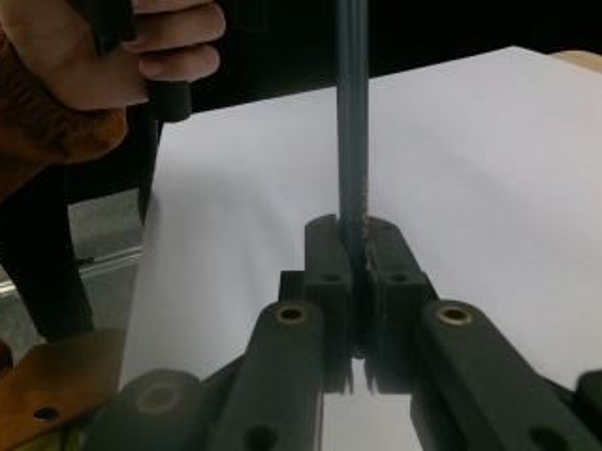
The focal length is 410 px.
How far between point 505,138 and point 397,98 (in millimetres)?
146

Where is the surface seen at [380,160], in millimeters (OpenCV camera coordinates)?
(72, -59, 367)

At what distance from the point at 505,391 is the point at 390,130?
384 millimetres

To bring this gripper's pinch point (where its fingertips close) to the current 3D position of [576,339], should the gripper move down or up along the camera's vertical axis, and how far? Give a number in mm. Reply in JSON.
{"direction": "down", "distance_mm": 49}

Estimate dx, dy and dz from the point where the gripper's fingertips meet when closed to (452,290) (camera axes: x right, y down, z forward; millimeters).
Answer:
(77, 30, 125)

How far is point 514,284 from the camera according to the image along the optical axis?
0.233m

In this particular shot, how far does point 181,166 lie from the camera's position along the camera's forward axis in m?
0.419

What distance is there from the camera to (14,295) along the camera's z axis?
1.333 meters

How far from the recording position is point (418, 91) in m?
0.482

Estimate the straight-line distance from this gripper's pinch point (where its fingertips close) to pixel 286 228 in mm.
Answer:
198

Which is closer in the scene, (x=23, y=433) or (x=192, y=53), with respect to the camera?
(x=192, y=53)

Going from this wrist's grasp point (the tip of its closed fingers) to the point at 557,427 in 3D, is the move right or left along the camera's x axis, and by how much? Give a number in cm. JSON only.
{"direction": "right", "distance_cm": 1.8}

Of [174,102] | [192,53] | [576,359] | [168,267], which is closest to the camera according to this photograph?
[576,359]

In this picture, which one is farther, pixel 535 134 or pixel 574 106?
pixel 574 106

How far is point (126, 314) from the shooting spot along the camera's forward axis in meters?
1.187

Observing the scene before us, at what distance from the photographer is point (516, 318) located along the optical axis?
0.215 metres

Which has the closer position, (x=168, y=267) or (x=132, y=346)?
(x=132, y=346)

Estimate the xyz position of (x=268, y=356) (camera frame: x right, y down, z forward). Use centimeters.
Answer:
(-0.5, 2.0, 6.1)

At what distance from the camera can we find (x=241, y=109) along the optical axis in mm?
517

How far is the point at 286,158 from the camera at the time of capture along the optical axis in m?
0.397

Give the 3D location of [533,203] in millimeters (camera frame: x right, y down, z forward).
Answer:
(167, -16, 287)

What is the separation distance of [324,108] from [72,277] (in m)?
0.362

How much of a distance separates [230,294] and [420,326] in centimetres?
20.7

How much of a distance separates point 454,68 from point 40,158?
0.477 metres

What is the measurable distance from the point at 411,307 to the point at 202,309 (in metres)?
0.203

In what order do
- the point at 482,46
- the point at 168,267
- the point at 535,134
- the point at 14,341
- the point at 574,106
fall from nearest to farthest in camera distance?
the point at 168,267, the point at 535,134, the point at 574,106, the point at 482,46, the point at 14,341

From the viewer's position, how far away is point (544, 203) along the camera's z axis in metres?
0.285
